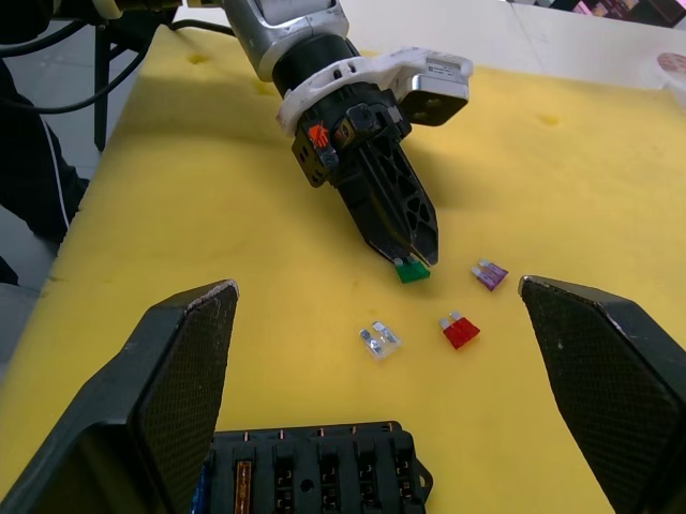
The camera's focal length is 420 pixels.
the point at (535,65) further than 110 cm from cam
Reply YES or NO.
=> NO
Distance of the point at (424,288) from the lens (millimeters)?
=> That's 256 mm.
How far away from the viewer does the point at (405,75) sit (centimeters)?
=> About 25.3 cm from the camera.
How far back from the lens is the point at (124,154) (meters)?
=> Roughly 0.276 m from the viewpoint.
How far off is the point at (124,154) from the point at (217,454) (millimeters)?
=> Roughly 207 mm.
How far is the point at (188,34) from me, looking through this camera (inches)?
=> I'd say 14.4 in.
